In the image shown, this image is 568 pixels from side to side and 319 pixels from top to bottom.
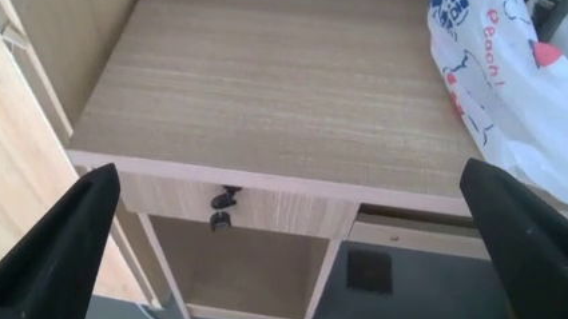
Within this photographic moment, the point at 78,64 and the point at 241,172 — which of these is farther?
the point at 78,64

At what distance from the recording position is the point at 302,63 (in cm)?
54.5

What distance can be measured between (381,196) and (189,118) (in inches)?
8.58

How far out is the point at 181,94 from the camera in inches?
19.61

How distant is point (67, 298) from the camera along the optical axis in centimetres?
9.0

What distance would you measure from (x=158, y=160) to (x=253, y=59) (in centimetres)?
18.4

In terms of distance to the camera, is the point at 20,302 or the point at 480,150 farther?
the point at 480,150

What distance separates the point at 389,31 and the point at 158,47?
0.967ft

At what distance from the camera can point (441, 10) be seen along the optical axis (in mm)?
525

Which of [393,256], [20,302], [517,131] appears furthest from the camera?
[393,256]

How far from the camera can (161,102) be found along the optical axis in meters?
0.49

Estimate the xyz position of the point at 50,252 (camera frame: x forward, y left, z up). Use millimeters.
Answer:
(91, 51, -20)

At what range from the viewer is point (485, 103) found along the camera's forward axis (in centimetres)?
46.6

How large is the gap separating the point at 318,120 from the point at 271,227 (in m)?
0.15

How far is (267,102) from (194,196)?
0.14 m

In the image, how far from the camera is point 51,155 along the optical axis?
52.1cm

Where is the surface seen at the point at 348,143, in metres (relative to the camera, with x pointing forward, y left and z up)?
(0.473, -0.066, 0.016)

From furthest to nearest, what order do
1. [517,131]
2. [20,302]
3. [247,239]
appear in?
[247,239] → [517,131] → [20,302]

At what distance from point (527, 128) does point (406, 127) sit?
112 millimetres

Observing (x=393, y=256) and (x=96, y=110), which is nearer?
(x=96, y=110)

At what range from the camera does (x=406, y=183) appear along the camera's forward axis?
1.466 feet

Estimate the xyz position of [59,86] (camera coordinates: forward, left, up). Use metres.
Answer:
(0.467, 0.243, 0.080)

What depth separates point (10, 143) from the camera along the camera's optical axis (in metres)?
0.52
